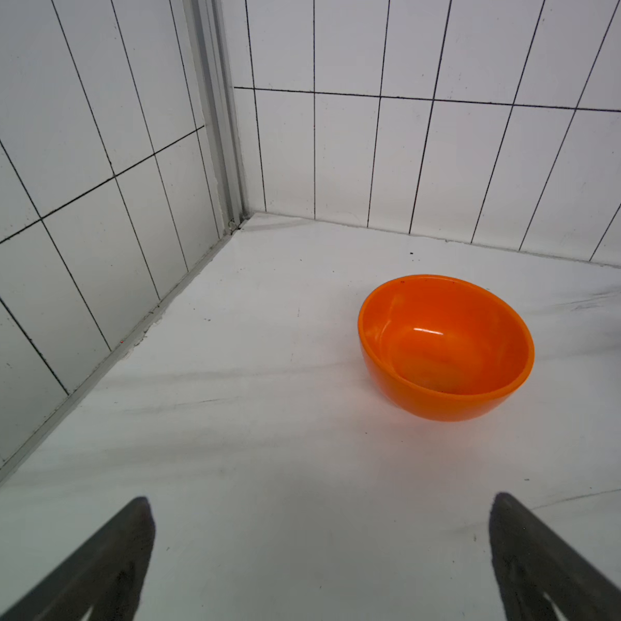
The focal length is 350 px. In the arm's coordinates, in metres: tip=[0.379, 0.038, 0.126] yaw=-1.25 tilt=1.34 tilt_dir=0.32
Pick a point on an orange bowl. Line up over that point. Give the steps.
Orange bowl: pixel (447, 349)
Spot straight below the gripper: (303, 615)
Error right in the picture ≈ 0.114 m
Error up in the picture ≈ 0.153 m
Picture right, in the arm's axes = (cos(yaw), sin(yaw)) = (cos(-1.25), sin(-1.25)) = (0.315, -0.949)
Picture up, in the arm's axes = (-sin(yaw), cos(yaw)) = (0.949, 0.315)
Move = error right · picture right + error up · picture up = 0.114 · (0.315, -0.949) + 0.153 · (0.949, 0.315) = (0.181, -0.060) m
New position = tip + move = (0.379, 0.038) + (0.181, -0.060) = (0.560, -0.022) m
Distance to move = √(0.181² + (-0.060)²) = 0.191 m
Lined up already (within 0.02 m)? 0.191 ≥ 0.02, so no
